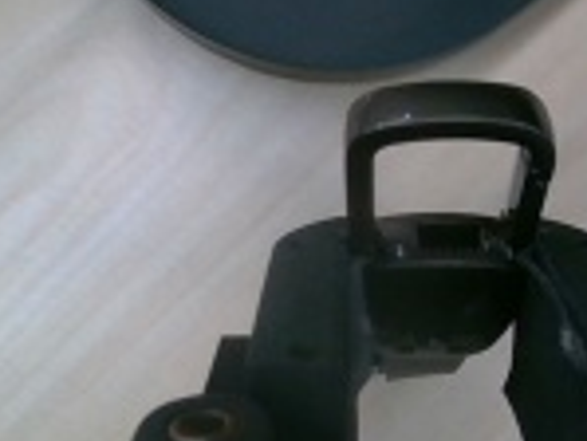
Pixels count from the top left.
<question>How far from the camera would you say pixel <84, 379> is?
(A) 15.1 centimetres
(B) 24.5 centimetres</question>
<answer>B</answer>
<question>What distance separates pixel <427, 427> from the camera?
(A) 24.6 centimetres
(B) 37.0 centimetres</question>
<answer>A</answer>
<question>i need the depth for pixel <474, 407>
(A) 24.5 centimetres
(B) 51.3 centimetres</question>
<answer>A</answer>
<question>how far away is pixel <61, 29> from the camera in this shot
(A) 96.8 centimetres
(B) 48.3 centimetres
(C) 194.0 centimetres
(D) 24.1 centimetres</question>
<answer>D</answer>
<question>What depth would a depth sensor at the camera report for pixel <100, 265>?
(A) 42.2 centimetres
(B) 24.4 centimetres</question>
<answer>B</answer>
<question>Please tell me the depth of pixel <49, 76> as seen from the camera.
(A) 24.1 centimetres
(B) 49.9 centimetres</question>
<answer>A</answer>
